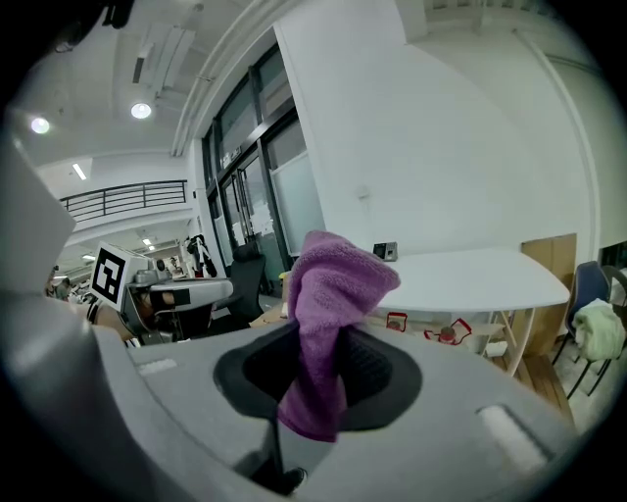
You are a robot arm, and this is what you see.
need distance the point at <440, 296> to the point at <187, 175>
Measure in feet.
20.0
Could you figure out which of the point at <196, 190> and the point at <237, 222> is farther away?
point at <196, 190>
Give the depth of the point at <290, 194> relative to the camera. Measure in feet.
6.3
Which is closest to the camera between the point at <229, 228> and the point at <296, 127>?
point at <296, 127>
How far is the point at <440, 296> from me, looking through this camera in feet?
1.3
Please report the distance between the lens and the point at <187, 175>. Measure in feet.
11.9
